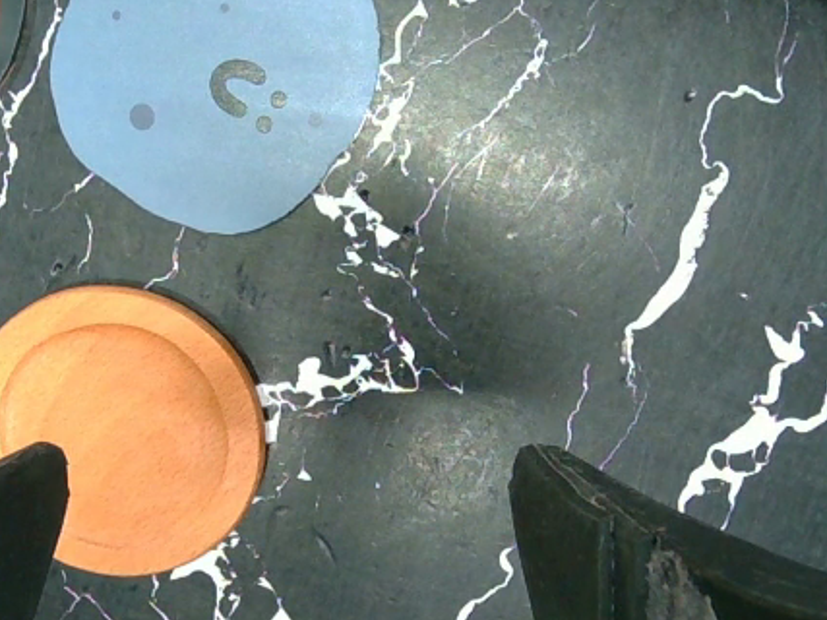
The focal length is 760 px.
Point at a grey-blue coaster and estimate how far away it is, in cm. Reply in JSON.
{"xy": [217, 49], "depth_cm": 20.3}
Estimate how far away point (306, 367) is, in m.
0.223
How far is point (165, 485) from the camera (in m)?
0.228
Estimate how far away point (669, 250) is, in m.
0.207
